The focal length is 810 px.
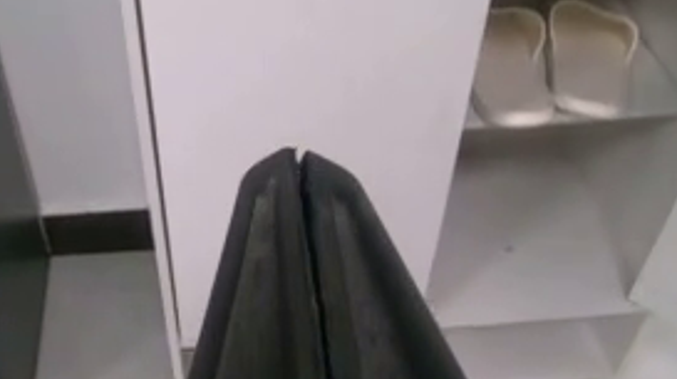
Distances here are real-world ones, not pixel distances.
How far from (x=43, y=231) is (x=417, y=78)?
1.995 feet

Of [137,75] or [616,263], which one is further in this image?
[616,263]

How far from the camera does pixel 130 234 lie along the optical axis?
1.075m

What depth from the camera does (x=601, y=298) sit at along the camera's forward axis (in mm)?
909

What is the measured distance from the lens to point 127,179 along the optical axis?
1.025 m

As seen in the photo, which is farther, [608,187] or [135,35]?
[608,187]

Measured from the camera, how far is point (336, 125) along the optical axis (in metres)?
0.654

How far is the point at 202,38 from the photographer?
22.42 inches

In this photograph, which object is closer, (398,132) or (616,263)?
(398,132)

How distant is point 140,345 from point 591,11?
0.624 metres

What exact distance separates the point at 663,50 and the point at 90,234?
0.705 metres

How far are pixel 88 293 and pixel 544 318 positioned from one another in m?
0.550

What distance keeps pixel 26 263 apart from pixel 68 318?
0.105 metres

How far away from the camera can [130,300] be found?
3.340 feet

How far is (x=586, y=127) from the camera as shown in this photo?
996mm

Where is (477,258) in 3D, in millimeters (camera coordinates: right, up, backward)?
(149, -77, -933)

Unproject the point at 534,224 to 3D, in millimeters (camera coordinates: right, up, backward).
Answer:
(218, -40, -972)

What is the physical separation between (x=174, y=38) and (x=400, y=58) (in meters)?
0.168

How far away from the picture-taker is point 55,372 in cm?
94.6

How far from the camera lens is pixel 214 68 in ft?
1.933

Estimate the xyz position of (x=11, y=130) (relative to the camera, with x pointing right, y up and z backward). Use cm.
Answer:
(-37.3, 6.8, -89.7)
